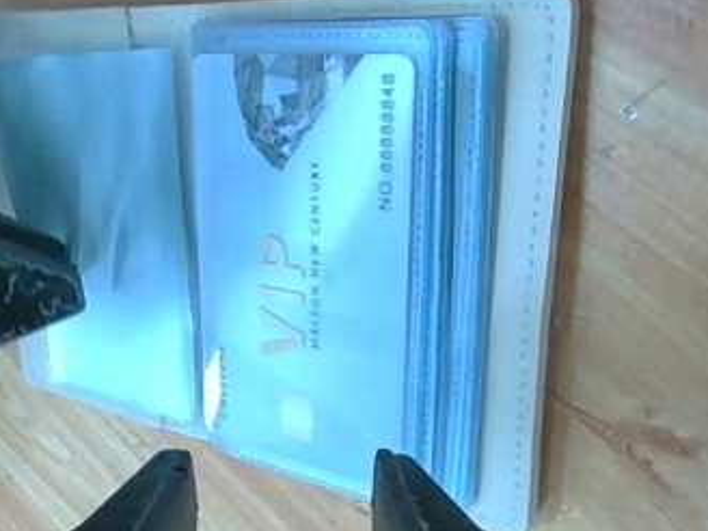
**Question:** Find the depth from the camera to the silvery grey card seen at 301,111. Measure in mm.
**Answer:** Approximately 179mm.

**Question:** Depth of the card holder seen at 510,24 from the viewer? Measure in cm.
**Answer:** Approximately 16.3cm.

